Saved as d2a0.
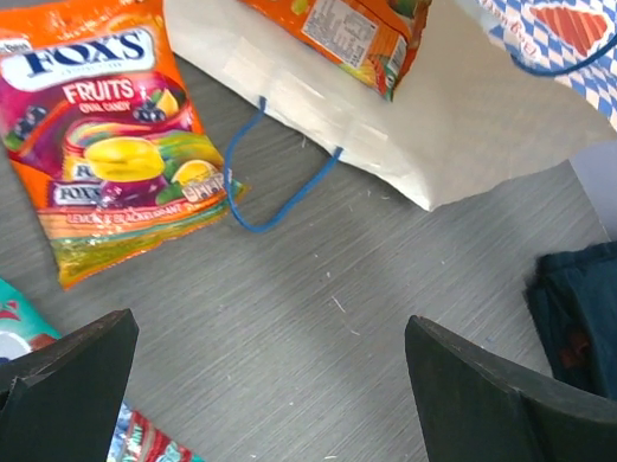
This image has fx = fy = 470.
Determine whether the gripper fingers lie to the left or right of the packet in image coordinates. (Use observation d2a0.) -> right
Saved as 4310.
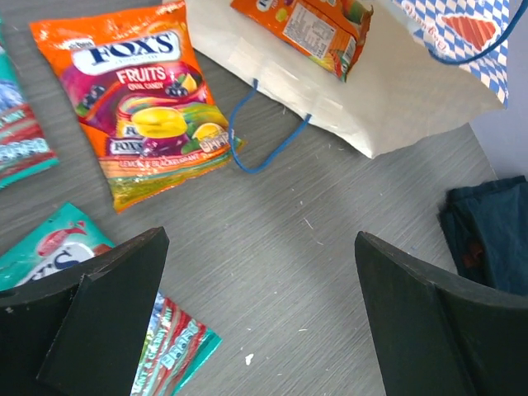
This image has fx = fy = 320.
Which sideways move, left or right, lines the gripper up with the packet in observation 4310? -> left
